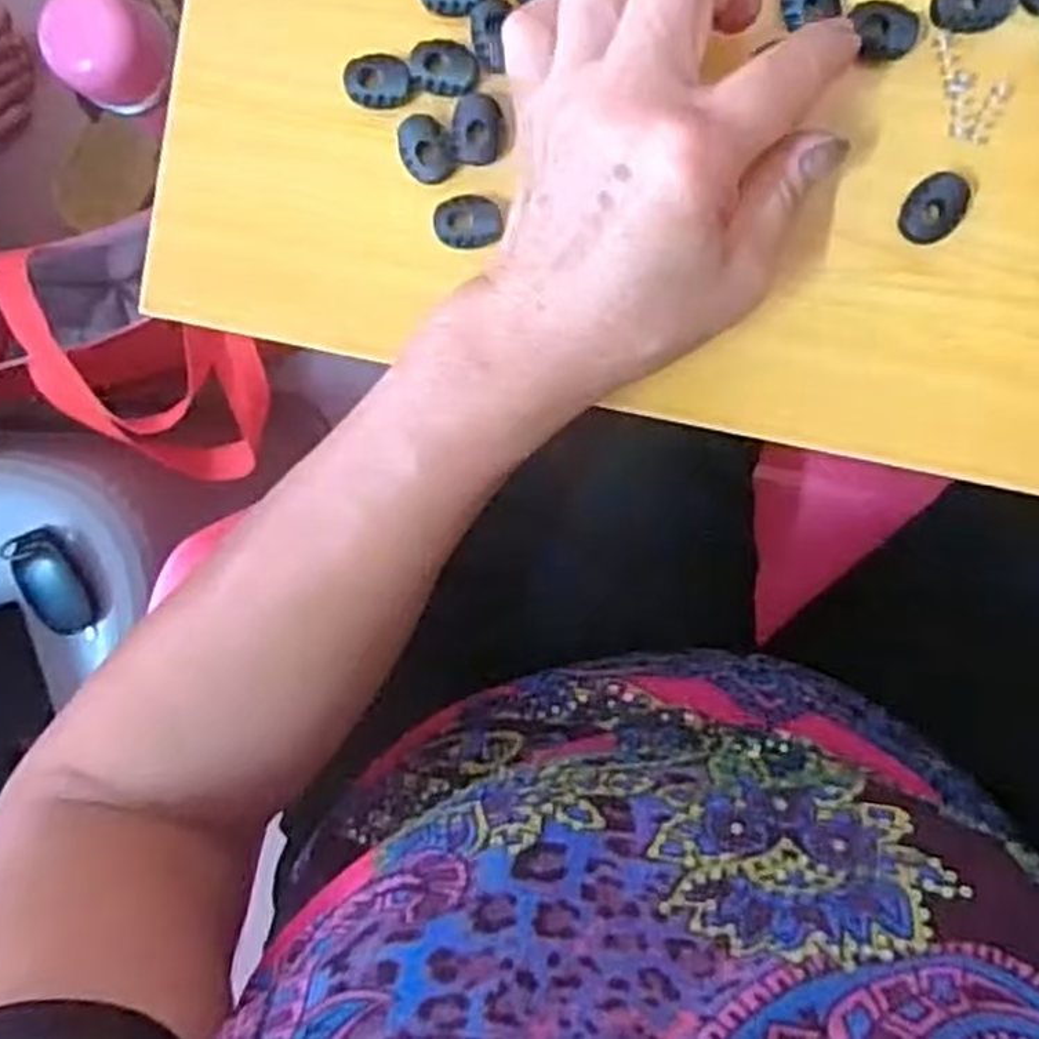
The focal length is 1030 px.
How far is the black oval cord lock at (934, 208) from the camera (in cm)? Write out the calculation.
Edges: (900, 208), (968, 208)
True size ≈ 2.1 cm
Size in pixels = 968 - 900 = 68 px
Distance = focal length · true size / size in pixels = 1030 · 2.1 / 68 = 31.8 cm
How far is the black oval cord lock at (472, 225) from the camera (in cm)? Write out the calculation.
Edges: (432, 222), (505, 222)
True size ≈ 2.4 cm
Size in pixels = 505 - 432 = 73 px
Distance = focal length · true size / size in pixels = 1030 · 2.4 / 73 = 33.9 cm
